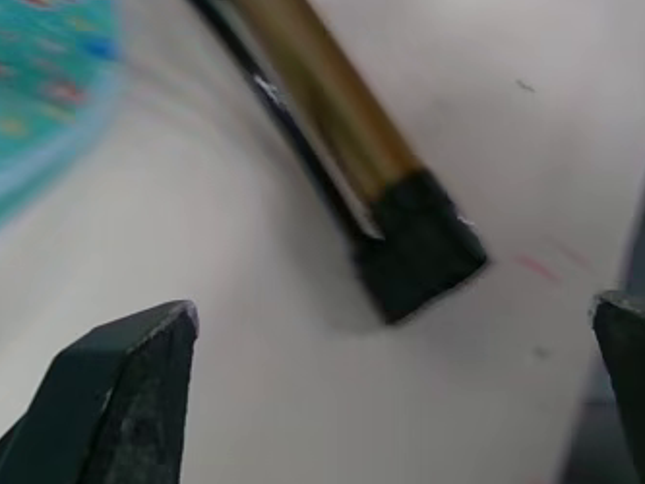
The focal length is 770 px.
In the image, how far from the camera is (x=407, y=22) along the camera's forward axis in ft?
1.200

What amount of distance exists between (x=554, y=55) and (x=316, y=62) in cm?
16.6

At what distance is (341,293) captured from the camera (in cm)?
26.8

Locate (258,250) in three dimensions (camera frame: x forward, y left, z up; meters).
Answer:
(0.265, 0.022, -0.003)

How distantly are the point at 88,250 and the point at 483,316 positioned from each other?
143mm

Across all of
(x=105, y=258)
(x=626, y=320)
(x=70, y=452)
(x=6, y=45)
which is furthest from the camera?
(x=105, y=258)

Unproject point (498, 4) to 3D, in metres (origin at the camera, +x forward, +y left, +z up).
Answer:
(0.404, -0.093, 0.125)

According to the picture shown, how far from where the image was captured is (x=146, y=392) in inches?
3.11

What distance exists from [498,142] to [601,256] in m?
0.067

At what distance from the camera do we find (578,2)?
0.435 metres

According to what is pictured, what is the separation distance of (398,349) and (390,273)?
26 mm

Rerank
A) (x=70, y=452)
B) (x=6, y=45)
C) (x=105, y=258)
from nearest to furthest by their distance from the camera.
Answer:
(x=70, y=452) → (x=6, y=45) → (x=105, y=258)

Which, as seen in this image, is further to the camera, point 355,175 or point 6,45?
point 355,175

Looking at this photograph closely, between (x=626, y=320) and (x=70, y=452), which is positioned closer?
(x=70, y=452)

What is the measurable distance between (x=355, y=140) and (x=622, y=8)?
257 mm

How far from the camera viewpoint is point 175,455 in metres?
0.090

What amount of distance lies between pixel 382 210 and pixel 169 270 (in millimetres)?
76

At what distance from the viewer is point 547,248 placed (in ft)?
1.046

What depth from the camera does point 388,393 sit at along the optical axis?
0.830ft

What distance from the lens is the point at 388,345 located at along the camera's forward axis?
0.865ft

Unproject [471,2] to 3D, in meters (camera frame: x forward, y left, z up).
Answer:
(0.395, -0.077, 0.124)

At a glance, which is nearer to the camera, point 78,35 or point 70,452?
point 70,452

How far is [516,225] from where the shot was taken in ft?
1.047
